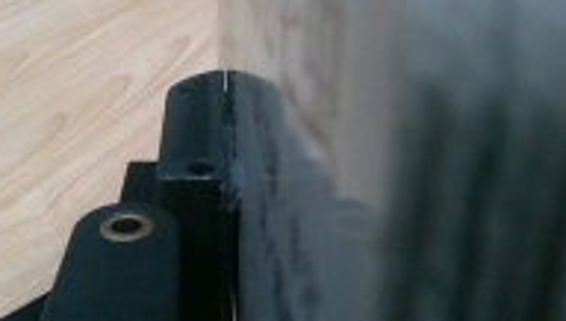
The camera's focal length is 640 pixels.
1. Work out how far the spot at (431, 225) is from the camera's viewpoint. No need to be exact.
Around 5 cm.
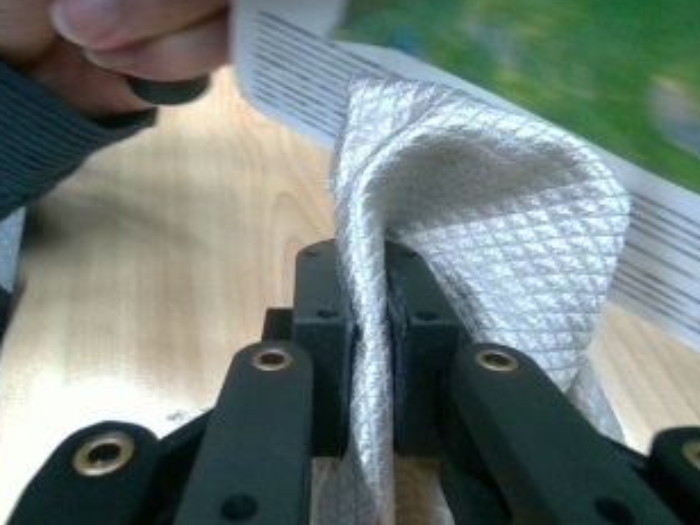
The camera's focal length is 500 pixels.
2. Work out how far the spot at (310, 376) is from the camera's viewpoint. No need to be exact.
Around 7 cm.
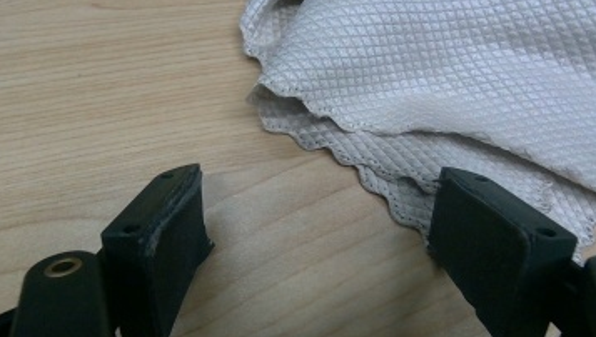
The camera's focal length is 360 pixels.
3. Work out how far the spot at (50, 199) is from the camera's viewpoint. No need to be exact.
Around 11 cm.
